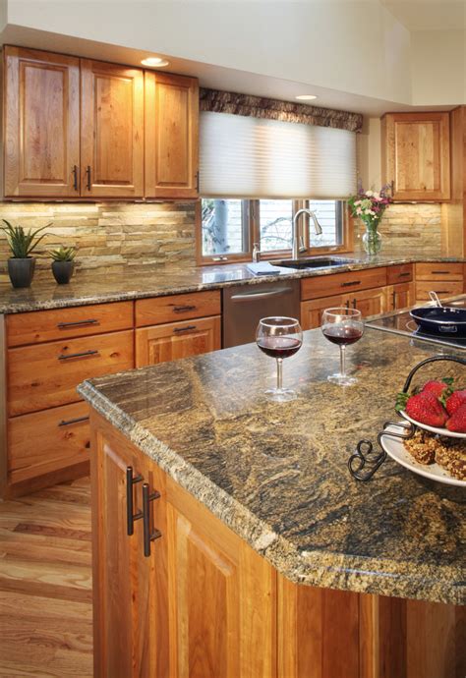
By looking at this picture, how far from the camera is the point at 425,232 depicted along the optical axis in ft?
18.0

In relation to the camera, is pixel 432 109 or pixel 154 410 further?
pixel 432 109

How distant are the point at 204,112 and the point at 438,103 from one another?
2141 millimetres

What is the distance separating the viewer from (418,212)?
5473mm

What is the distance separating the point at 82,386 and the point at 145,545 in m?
0.51

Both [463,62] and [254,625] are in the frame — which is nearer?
[254,625]

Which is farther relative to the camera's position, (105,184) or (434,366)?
(105,184)

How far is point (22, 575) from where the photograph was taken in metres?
2.22

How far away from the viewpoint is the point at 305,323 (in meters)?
3.97

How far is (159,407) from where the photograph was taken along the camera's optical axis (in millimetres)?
1295

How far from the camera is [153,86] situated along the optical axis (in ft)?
11.2

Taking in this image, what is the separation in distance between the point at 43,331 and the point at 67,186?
0.87 meters

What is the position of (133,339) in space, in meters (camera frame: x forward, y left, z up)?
(3.09, 0.53, 0.00)

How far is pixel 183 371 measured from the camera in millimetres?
1591

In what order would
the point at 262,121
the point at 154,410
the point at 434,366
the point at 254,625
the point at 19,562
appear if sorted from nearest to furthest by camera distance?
1. the point at 254,625
2. the point at 154,410
3. the point at 434,366
4. the point at 19,562
5. the point at 262,121

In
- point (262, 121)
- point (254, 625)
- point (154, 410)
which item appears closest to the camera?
point (254, 625)

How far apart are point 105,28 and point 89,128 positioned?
501 mm

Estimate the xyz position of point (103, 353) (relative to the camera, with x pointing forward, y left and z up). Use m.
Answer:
(2.99, 0.67, -0.07)

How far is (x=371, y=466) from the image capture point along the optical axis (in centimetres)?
99

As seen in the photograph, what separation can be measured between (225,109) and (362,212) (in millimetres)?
1534

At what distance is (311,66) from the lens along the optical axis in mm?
3975

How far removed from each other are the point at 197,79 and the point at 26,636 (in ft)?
10.4

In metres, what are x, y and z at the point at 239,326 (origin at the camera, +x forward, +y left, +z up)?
(3.55, -0.04, 0.08)
